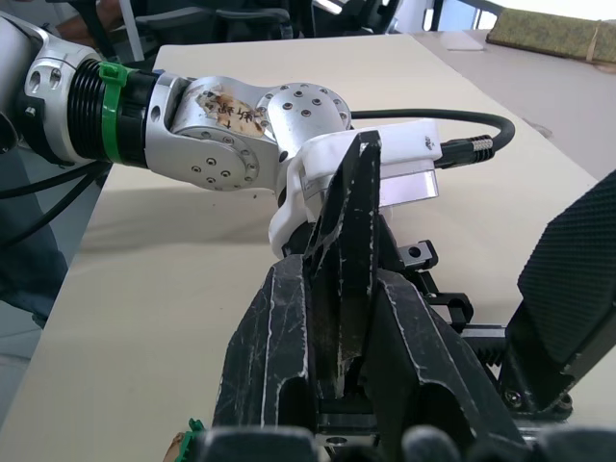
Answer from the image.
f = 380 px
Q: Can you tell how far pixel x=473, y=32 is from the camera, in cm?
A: 60.3
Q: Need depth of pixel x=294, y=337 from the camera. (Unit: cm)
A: 6.2
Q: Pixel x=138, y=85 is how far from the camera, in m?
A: 0.199
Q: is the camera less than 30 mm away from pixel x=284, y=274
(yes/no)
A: no
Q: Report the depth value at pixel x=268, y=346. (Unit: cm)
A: 6.1
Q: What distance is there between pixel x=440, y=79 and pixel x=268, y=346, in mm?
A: 466
